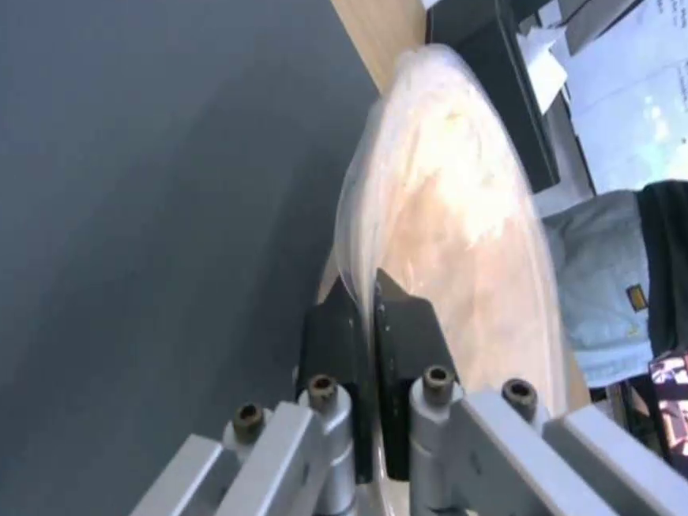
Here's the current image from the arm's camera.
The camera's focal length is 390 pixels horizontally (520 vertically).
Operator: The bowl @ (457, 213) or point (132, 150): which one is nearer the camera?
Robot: point (132, 150)
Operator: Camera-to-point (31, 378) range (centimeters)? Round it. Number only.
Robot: 11
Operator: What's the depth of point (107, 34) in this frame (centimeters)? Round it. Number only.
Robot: 16
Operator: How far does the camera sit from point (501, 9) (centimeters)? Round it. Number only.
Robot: 43
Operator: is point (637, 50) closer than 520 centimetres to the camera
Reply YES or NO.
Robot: YES
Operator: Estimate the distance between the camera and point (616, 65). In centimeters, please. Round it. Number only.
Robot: 237
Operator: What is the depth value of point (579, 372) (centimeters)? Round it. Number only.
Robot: 101
